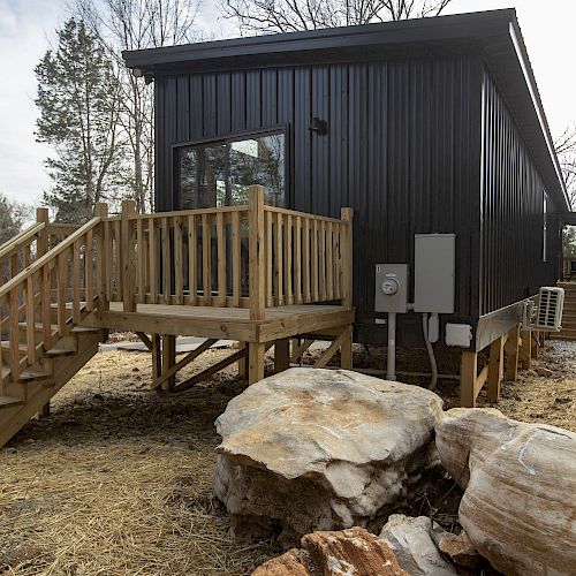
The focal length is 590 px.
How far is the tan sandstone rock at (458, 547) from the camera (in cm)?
237.3
